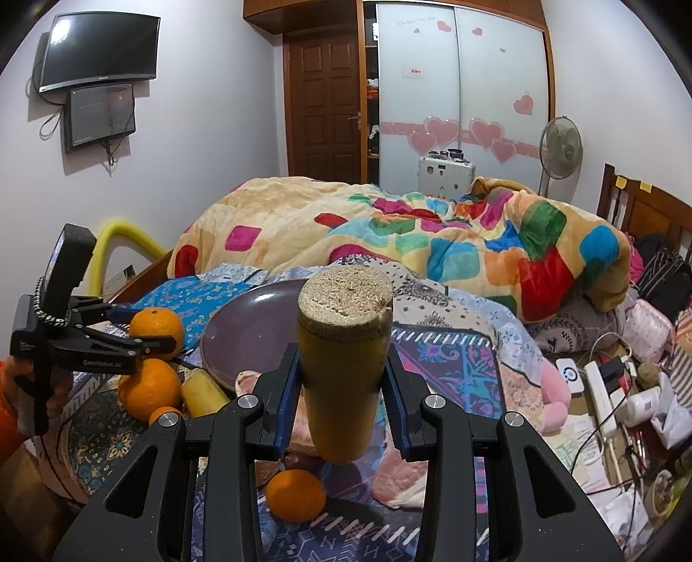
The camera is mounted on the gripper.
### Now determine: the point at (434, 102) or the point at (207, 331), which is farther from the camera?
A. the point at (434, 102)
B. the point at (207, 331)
A

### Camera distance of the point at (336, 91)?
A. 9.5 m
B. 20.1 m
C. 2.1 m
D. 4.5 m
C

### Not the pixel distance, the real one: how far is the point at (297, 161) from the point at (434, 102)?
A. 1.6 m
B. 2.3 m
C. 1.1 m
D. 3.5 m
A

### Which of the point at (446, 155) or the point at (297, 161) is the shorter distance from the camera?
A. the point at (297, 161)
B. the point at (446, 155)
B

